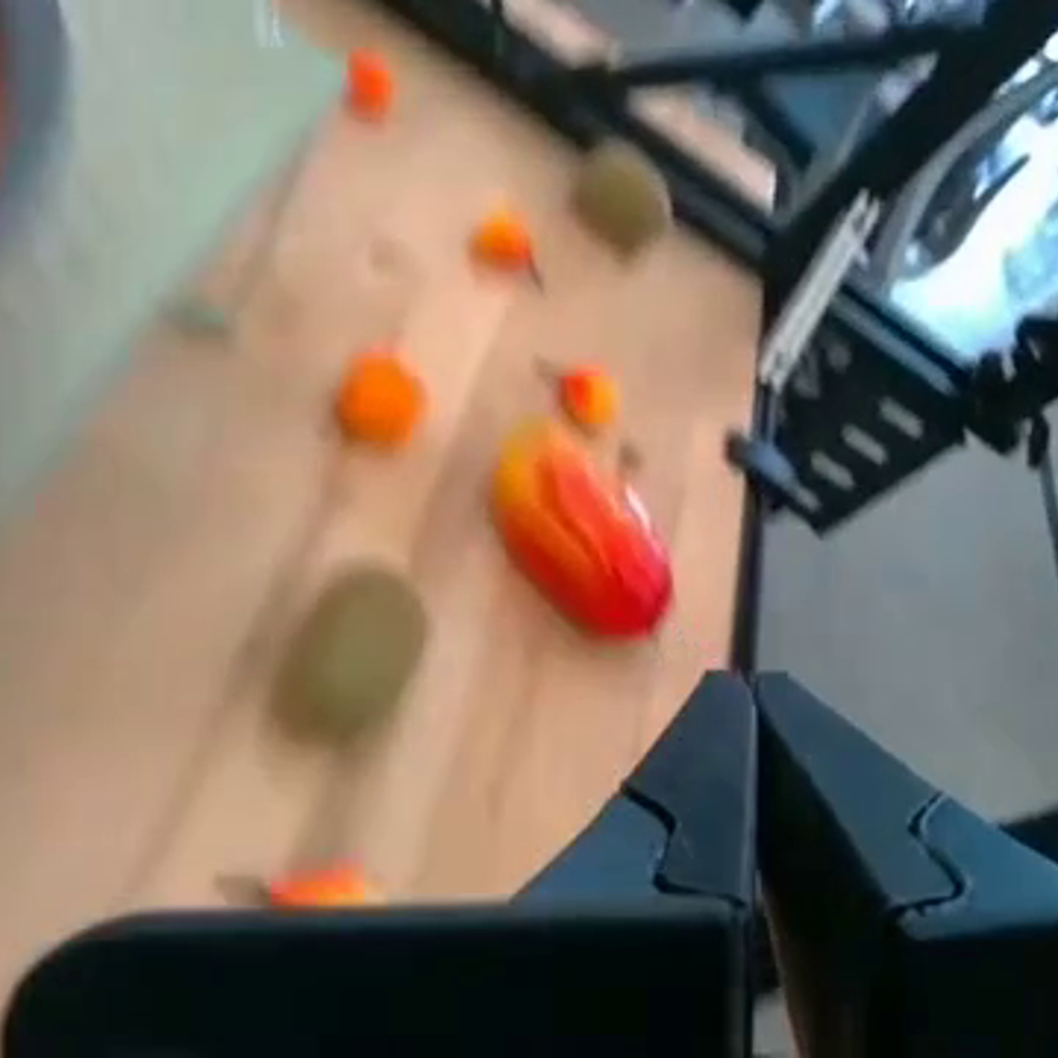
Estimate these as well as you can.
1. How wide is the brown-green oval fruit at pixel [357, 648], so I know how far to open the claw? Answer in centimeters.
4.4cm
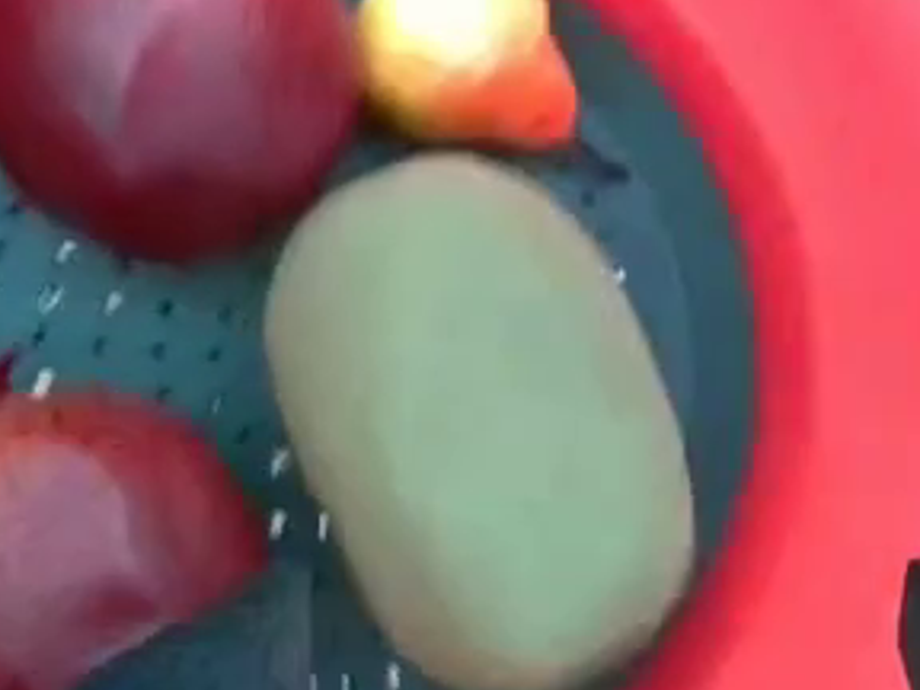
2. How wide is the fruit at pixel [467, 378], so I know how far to open the claw? Answer in centimeters.
4.6cm
